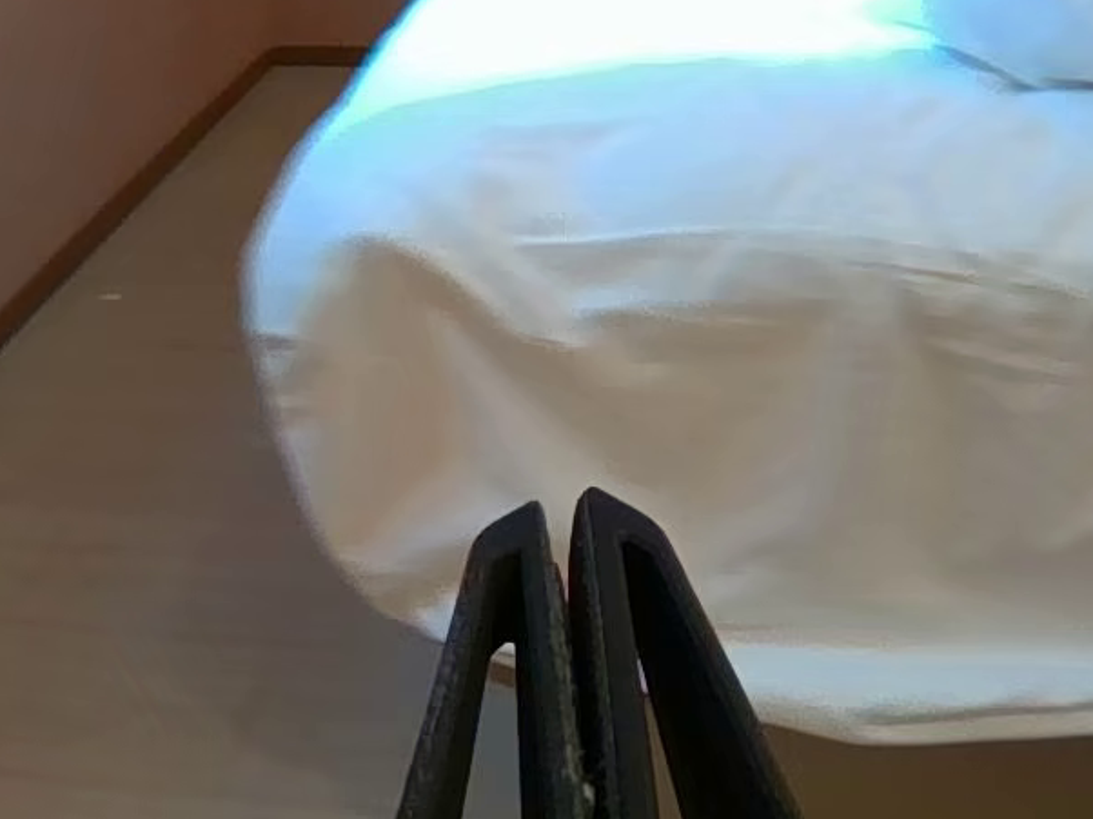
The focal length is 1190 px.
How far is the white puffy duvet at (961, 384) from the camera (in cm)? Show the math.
Real span ~ 34.1 cm
Endpoints: (867, 740), (1039, 90)
Span in the image = sqrt((1039 - 867)**2 + (740 - 90)**2) = 672 px
Distance from the camera = focal length * real span / span in the image = 1190 * 34.1 / 672 = 60.4 cm
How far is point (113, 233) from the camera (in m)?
1.872
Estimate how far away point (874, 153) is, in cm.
56.4
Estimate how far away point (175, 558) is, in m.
1.256
